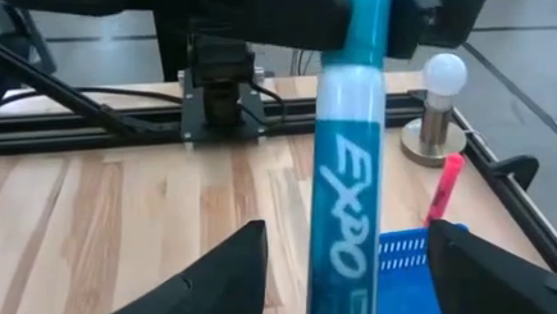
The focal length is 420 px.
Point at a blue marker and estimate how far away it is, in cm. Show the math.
Location: (341, 303)
Endpoints: (316, 166), (381, 169)
Span in the image = √((381 − 316)² + (169 − 166)²) = 65 px
Real span ≈ 1.5 cm
Depth = focal length × real span ÷ span in the image = 420 × 1.5 ÷ 65 = 9.7 cm
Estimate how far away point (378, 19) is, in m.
0.096
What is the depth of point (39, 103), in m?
0.656
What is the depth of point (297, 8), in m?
0.097
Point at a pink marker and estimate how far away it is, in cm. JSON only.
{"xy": [455, 162], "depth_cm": 44.5}
